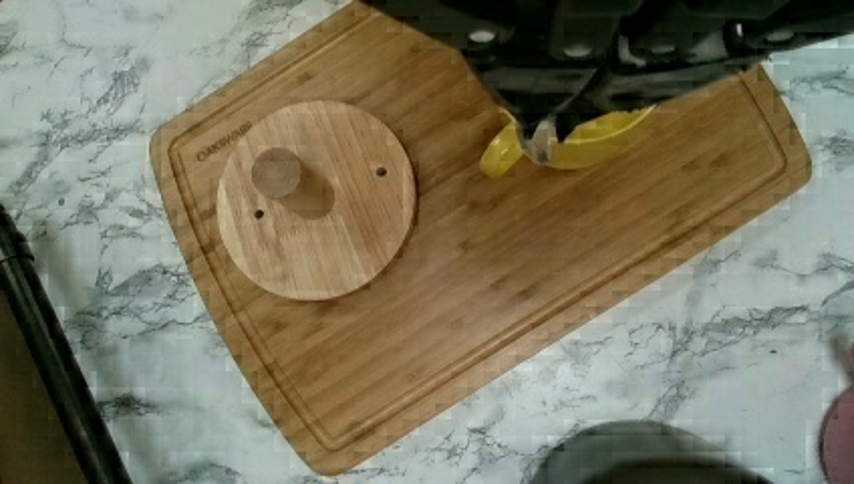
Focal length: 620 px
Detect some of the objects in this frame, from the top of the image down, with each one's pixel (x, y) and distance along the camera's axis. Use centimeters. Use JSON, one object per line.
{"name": "round wooden lid", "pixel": [315, 200], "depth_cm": 39.9}
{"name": "wooden cutting board", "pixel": [490, 273], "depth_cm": 43.2}

